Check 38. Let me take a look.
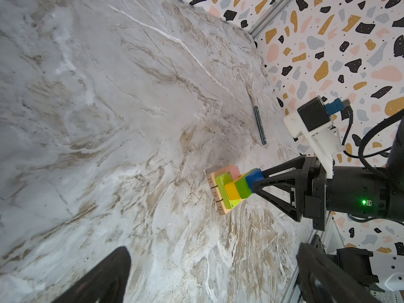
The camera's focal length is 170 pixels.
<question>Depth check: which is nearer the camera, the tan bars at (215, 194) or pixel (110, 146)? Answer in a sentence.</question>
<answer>Between pixel (110, 146) and the tan bars at (215, 194), the nearer to the camera turns out to be pixel (110, 146).</answer>
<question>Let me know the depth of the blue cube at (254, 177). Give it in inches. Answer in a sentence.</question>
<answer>The range from the camera to the blue cube at (254, 177) is 10.9 inches.</answer>
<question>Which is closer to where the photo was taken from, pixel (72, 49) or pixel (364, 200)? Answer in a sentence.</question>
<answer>Between pixel (72, 49) and pixel (364, 200), the one more in the foreground is pixel (364, 200).</answer>
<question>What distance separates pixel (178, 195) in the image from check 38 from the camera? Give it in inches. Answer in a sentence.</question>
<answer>Pixel (178, 195) in the image from check 38 is at a depth of 11.2 inches.</answer>
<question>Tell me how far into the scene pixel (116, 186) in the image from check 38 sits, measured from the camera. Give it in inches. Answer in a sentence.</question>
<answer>The camera is separated from pixel (116, 186) in the image from check 38 by 9.2 inches.</answer>
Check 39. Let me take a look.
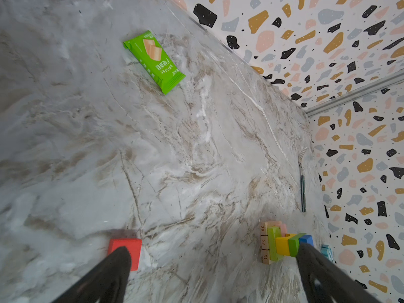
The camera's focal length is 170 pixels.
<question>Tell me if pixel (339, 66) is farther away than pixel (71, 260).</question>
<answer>Yep</answer>
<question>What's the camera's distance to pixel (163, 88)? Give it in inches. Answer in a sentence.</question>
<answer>In camera coordinates, pixel (163, 88) has a depth of 10.8 inches.</answer>
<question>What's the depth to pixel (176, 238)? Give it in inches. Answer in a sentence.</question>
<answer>As far as I can tell, pixel (176, 238) is 9.4 inches from the camera.</answer>
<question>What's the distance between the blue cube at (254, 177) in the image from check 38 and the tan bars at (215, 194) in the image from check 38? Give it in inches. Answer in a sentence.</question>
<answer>Going straight from the blue cube at (254, 177) in the image from check 38 to the tan bars at (215, 194) in the image from check 38 covers 3.3 inches.</answer>
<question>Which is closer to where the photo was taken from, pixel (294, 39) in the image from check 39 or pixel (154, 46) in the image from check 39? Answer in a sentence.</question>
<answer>Comparing pixel (294, 39) in the image from check 39 with pixel (154, 46) in the image from check 39, the nearer to the camera is pixel (154, 46) in the image from check 39.</answer>
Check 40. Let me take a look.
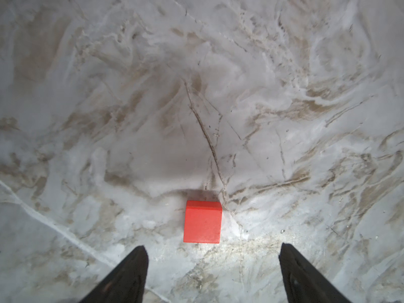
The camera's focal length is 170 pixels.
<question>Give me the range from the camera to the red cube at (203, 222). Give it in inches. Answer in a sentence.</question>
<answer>The estimated depth of the red cube at (203, 222) from the camera is 5.5 inches.</answer>
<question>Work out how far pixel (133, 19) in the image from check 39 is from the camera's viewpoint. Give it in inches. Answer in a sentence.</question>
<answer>The distance between the lens and pixel (133, 19) in the image from check 39 is 11.1 inches.</answer>
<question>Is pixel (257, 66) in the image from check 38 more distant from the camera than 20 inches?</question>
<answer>Yep</answer>
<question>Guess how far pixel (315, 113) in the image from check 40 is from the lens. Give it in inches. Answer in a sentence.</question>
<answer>Looking through the camera, pixel (315, 113) in the image from check 40 is about 5.9 inches away.</answer>
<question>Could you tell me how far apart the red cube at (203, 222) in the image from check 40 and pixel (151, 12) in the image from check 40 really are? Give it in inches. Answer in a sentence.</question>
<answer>Measured point to point, the red cube at (203, 222) in the image from check 40 and pixel (151, 12) in the image from check 40 are 6.4 inches apart.</answer>
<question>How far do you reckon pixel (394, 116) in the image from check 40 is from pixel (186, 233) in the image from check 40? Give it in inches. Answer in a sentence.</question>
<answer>The direct distance between pixel (394, 116) in the image from check 40 and pixel (186, 233) in the image from check 40 works out to 8.7 inches.</answer>
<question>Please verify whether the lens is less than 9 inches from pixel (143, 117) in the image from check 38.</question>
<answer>Nope</answer>
